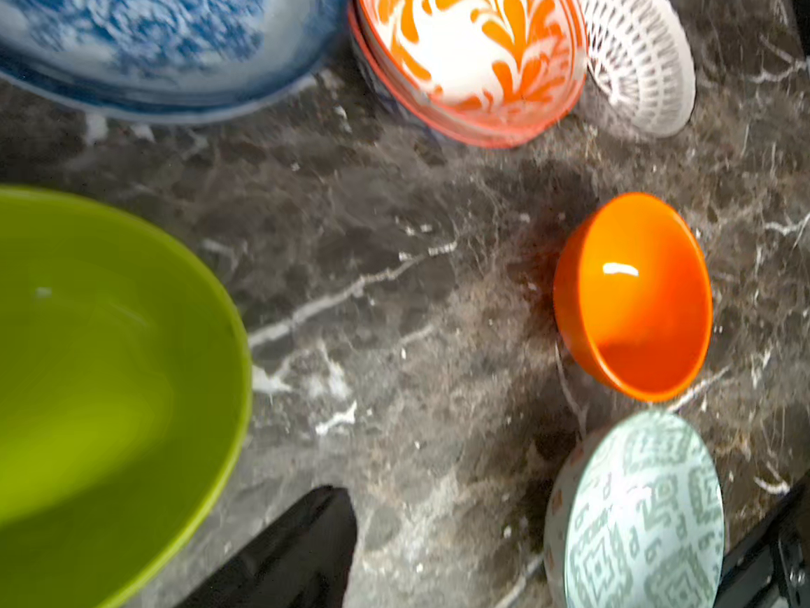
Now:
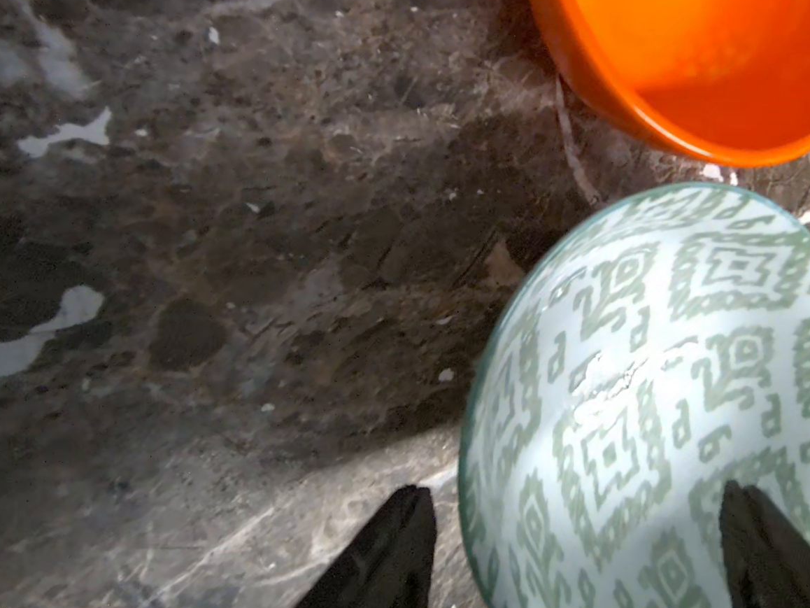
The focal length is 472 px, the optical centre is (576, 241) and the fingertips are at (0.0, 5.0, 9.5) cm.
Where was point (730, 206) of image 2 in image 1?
[655, 417]
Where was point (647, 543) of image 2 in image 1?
out of view
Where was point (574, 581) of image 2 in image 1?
out of view
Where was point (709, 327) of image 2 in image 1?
[643, 478]
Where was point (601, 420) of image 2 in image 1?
[591, 547]
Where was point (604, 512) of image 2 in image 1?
[601, 604]
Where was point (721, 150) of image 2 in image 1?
[648, 392]
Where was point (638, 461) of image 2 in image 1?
[613, 570]
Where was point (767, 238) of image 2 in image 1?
[671, 429]
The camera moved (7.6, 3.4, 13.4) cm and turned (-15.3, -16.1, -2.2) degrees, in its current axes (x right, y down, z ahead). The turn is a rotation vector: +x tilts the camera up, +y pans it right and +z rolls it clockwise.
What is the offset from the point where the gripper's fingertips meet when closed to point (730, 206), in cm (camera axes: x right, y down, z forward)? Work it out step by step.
In image 1: (655, 417)
Lens distortion: small, but non-square pixels can throw off triangulation
Depth by eye ≈ 12.2 cm
Right of the camera = (x - centre x) * depth / focal length = (730 - 576) * 12.2 / 472 = 4.0 cm
Down from the camera = (y - centre y) * depth / focal length = (206 - 241) * 12.2 / 472 = -0.9 cm
From the fingertips = (right, down, depth) - fingertips = (4.0, -0.9, 12.2) - (0.0, 5.0, 9.5) = (4.0, -5.9, 2.7) cm
Between the fingers? no
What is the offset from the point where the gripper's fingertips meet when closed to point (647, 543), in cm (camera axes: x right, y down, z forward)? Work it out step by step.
In image 1: out of view, so can't triangulate
Depth by eye ≈ 14.7 cm
Right of the camera ≈ 2.2 cm
Down from the camera ≈ 8.8 cm
From the fingertips = (right, down, depth) - fingertips = (2.2, 8.8, 14.7) - (0.0, 5.0, 9.5) = (2.2, 3.8, 5.2) cm
Between the fingers? no
